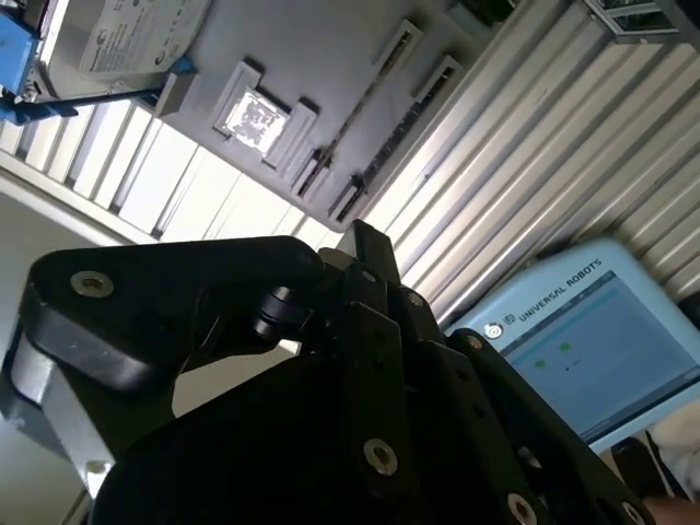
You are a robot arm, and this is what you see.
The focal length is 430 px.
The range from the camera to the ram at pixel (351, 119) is 32.3 cm.
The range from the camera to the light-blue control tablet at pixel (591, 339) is 38.6 cm.
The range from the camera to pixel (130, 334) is 6.8 cm.
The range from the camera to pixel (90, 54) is 20.0 cm.
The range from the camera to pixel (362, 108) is 31.9 cm.
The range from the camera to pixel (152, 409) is 6.9 cm.
